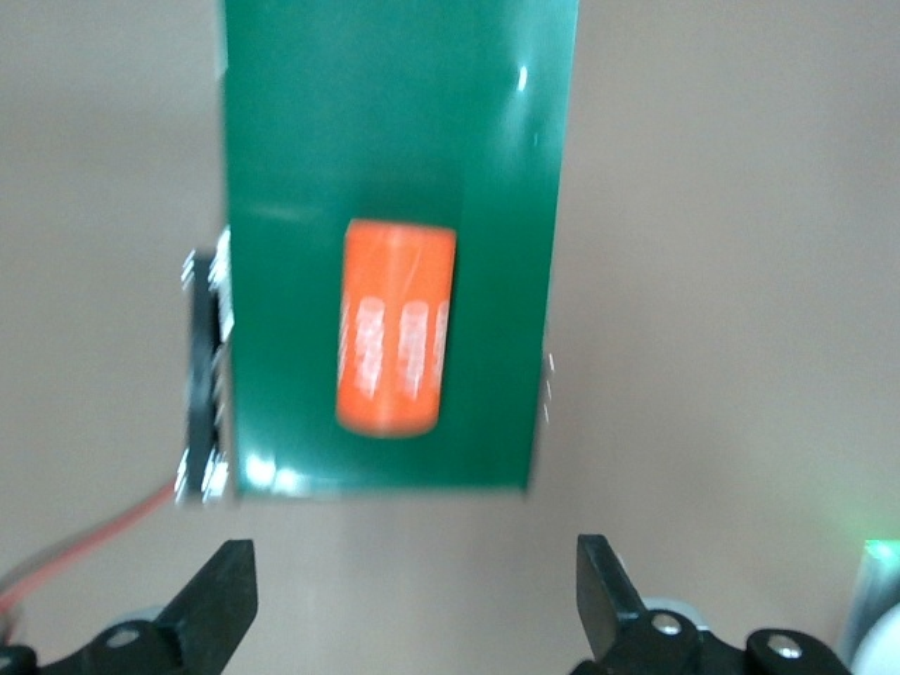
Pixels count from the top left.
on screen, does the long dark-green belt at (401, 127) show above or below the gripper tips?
Above
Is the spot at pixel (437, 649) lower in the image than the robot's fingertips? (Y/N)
Y
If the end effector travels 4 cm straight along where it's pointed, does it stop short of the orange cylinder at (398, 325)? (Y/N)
Y
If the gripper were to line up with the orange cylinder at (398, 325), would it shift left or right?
Left
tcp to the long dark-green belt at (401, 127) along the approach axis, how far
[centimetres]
Roughly 8.6 cm
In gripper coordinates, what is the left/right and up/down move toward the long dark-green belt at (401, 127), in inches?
0.5 in left / 5.9 in up
